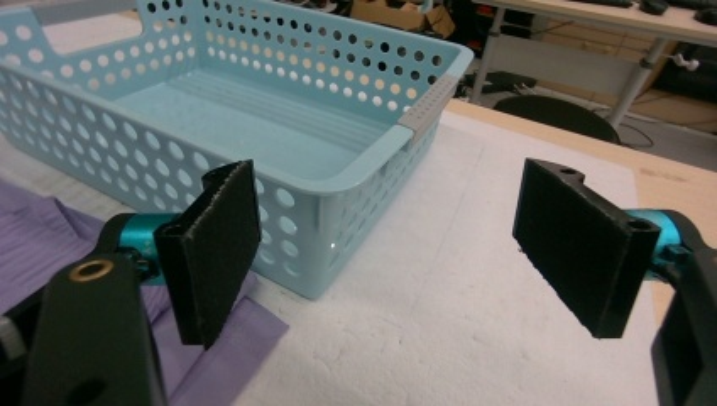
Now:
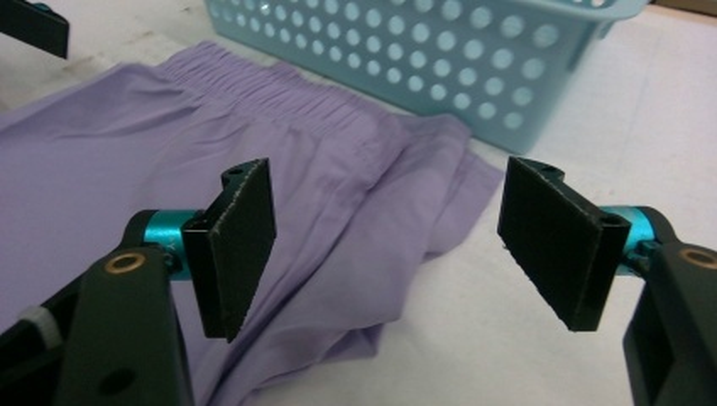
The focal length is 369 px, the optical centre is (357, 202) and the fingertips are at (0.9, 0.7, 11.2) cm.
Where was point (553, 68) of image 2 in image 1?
[303, 227]
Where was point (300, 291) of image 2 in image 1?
out of view
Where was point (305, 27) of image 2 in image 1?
[87, 156]
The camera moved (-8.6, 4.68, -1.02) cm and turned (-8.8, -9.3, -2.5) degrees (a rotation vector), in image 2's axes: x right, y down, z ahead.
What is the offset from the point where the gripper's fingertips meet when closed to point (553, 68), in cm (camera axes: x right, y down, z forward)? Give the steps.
In image 1: (303, 227)
Lens distortion: small
With the camera's turn undone = (303, 227) rotated by (8.8, 9.3, 2.5) degrees = (364, 169)
Parallax in x = 364 − 553 = -189 px
Pixels from centre = 364 − 357 = 7 px
Depth = (focal length × move right − pixels from centre × move ahead) ÷ parallax = (369 × (-8.6) − 7 × (-1.02)) ÷ (-189) = (-3173.4 − (-7.14)) ÷ (-189) = -3166.26 ÷ (-189) = 16.8 cm
Right of the camera = (x − centre x) × depth ÷ focal length = (553 − 357) × 16.8 ÷ 369 = 8.9 cm
Down from the camera = (y − centre y) × depth ÷ focal length = (68 − 202) × 16.8 ÷ 369 = -6.1 cm
Offset = (right, down, depth) − fingertips = (8.9, -6.1, 16.8) − (0.9, 0.7, 11.2) = (8.0, -6.8, 5.6) cm
Between the fingers? no
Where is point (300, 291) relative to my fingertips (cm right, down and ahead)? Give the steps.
In image 1: out of view, so can't triangulate
Depth ≈ 15.0 cm
Right of the camera = (x − centre x) × depth ÷ focal length = (300 − 357) × 15.0 ÷ 369 = -2.3 cm
Down from the camera = (y − centre y) × depth ÷ focal length = (291 − 202) × 15.0 ÷ 369 = 3.6 cm
Offset = (right, down, depth) − fingertips = (-2.3, 3.6, 15.0) − (0.9, 0.7, 11.2) = (-3.2, 2.9, 3.8) cm
Between the fingers? no
